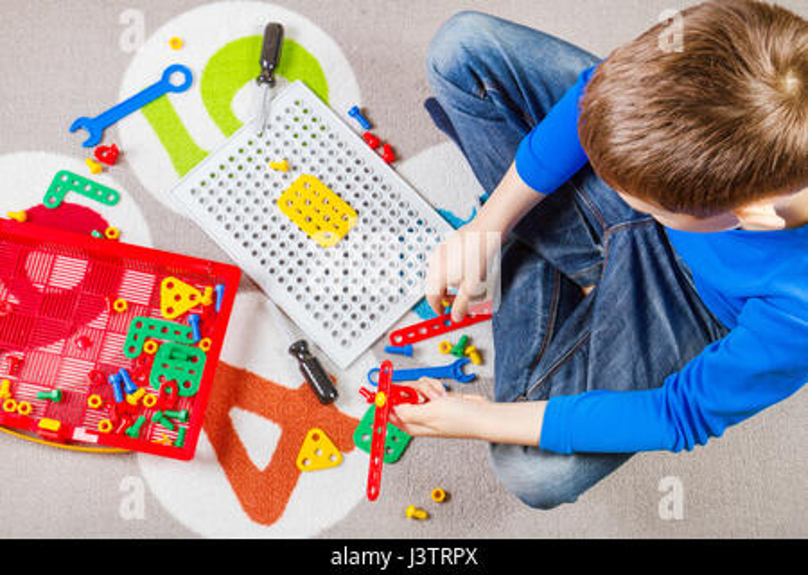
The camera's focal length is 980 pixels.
What's the distance to the red plastic piece @ (435, 327) from the camera position?
107.6cm
What length does the green plastic piece @ (78, 187) have?
7.6cm
open gripper how much for the yellow plastic piece @ (316, 211)?
5.2cm
How long is it, the yellow plastic piece @ (316, 211)?
8.0cm
Could you estimate how far the yellow plastic piece @ (316, 211) is from the camera?
108.0cm
Need the red plastic piece @ (435, 327)'s length.
11.3cm
